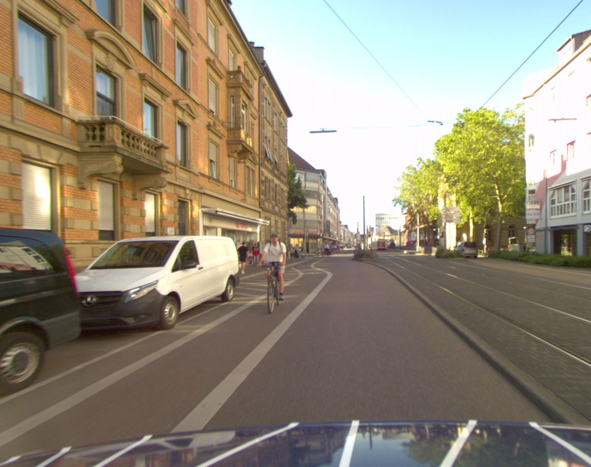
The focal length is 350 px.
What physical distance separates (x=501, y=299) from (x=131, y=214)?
42.6ft

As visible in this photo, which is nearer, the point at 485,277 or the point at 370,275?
the point at 485,277

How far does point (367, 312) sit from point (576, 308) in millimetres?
5099

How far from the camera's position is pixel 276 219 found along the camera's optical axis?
35175mm

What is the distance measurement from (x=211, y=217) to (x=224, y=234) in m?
4.36

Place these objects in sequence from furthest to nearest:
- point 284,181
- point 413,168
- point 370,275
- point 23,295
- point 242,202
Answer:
point 413,168
point 284,181
point 242,202
point 370,275
point 23,295

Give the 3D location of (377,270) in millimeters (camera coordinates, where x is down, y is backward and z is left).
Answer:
(2247, -20326, -5093)

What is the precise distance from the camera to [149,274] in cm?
729

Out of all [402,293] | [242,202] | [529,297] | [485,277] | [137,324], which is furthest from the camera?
[242,202]

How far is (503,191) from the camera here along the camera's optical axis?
38.3 metres

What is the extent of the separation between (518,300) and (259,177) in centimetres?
2393

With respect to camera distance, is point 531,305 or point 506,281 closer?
point 531,305

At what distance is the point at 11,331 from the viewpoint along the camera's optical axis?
14.4ft

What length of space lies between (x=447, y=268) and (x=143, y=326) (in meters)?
18.0

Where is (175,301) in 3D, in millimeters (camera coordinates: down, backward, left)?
(1358, -7320, 2277)

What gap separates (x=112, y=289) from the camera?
6.69 m

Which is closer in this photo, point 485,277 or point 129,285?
point 129,285

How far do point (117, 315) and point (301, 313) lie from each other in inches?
153

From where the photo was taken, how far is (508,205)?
38.1 meters

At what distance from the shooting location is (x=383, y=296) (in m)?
10.4

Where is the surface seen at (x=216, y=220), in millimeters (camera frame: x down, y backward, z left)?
(-693, -21074, 4281)

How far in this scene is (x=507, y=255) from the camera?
31700 millimetres

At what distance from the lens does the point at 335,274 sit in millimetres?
19071
